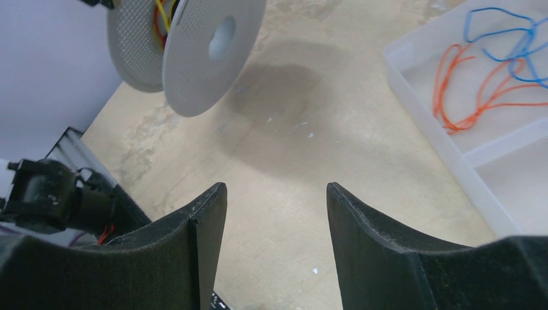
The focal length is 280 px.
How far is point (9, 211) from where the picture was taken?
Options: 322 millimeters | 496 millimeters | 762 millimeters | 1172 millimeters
322 millimeters
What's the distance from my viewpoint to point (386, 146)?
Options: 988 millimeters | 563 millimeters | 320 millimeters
320 millimeters
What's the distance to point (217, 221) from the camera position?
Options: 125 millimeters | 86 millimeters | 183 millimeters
125 millimeters
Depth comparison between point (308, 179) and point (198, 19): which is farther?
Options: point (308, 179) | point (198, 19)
point (308, 179)
